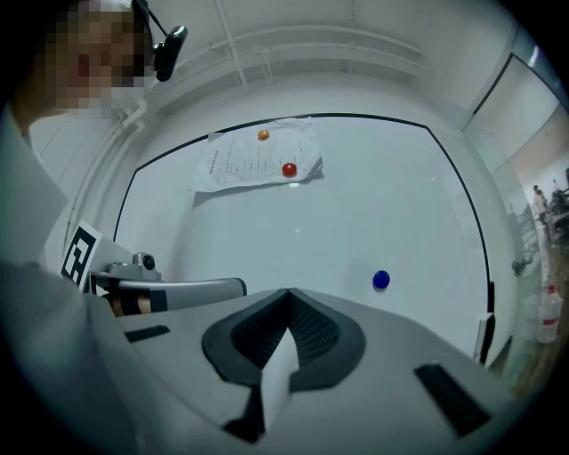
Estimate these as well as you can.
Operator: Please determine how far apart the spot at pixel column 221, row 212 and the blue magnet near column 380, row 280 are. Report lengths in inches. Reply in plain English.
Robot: Roughly 12.2 inches in a straight line.
